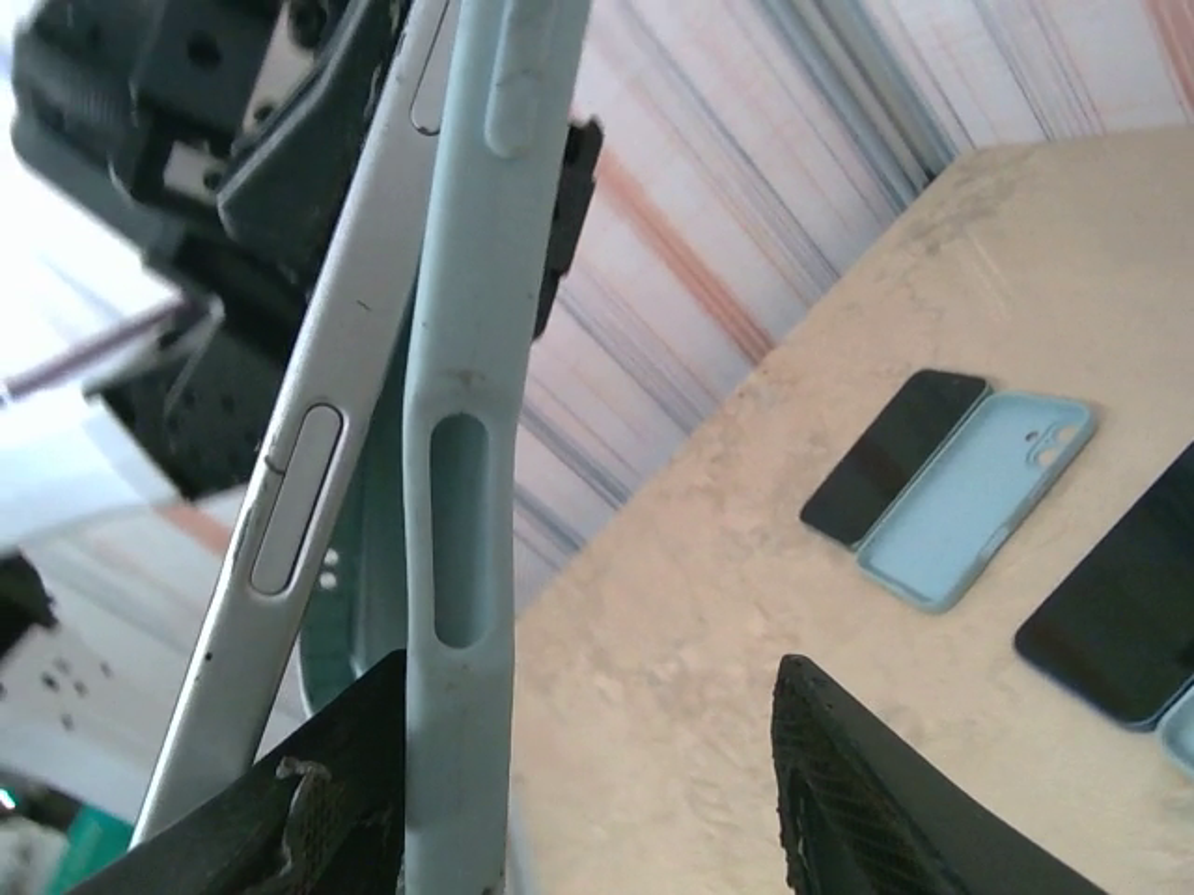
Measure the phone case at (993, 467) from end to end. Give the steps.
Physical size ≈ 15.3 cm
Edges: (893, 592), (1050, 398)
Size in the image = √((1050 − 893)² + (592 − 398)²) = 250 px
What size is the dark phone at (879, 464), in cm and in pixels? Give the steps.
Physical size ≈ 14.6 cm
Edges: (822, 532), (957, 373)
Size in the image = √((957 − 822)² + (532 − 373)²) = 209 px
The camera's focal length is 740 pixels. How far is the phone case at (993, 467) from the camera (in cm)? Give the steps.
Distance = focal length × physical size / size in the image = 740 × 15.3 / 250 = 45.3 cm
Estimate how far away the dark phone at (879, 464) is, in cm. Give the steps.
Distance = focal length × physical size / size in the image = 740 × 14.6 / 209 = 51.7 cm
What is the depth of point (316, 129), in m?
0.130
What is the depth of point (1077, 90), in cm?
57.5
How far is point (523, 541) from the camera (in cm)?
80.6
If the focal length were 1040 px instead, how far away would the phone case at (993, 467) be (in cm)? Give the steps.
Distance = focal length × physical size / size in the image = 1040 × 15.3 / 250 = 63.6 cm
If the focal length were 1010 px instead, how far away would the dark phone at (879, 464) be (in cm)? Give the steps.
Distance = focal length × physical size / size in the image = 1010 × 14.6 / 209 = 70.6 cm
